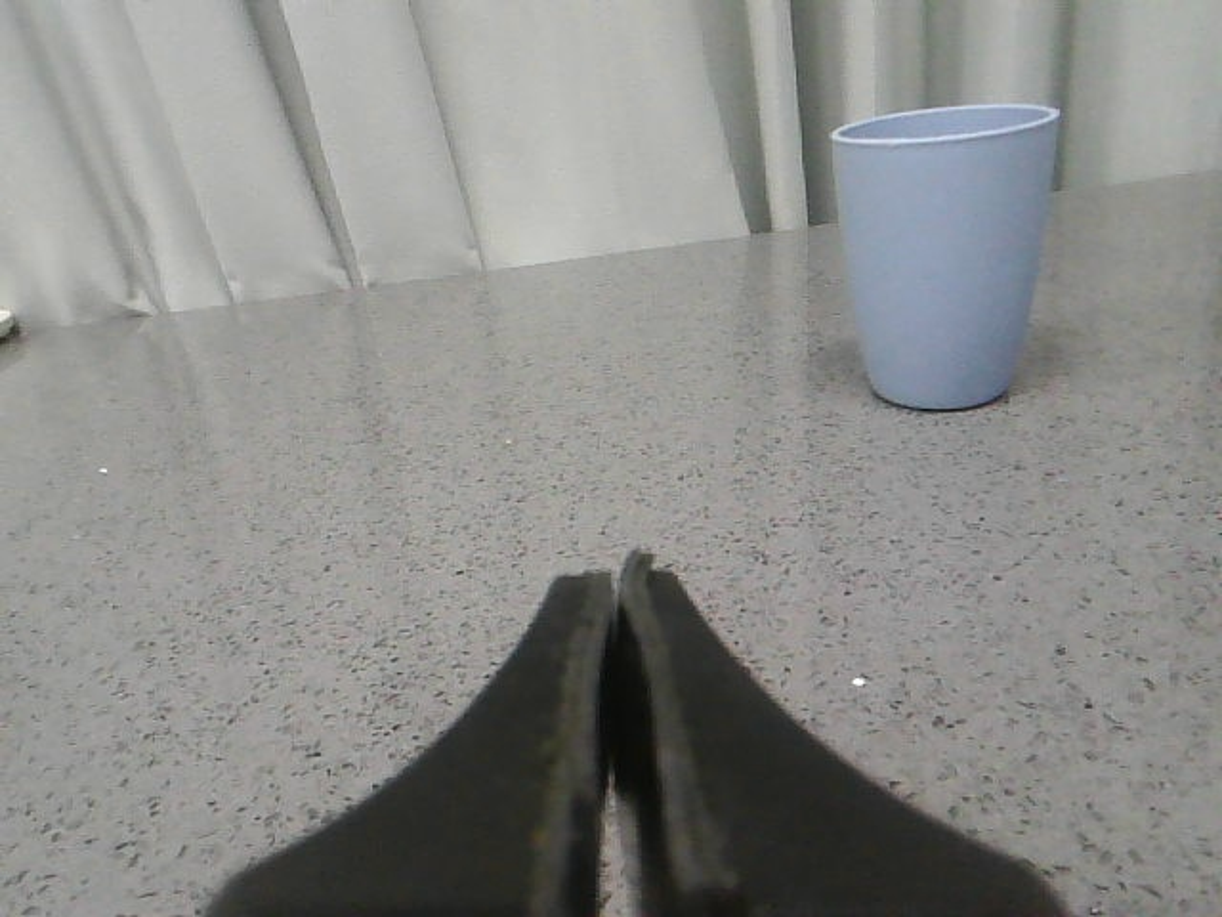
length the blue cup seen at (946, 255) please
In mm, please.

around 121 mm

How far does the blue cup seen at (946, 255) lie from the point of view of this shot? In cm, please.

About 32.9 cm.

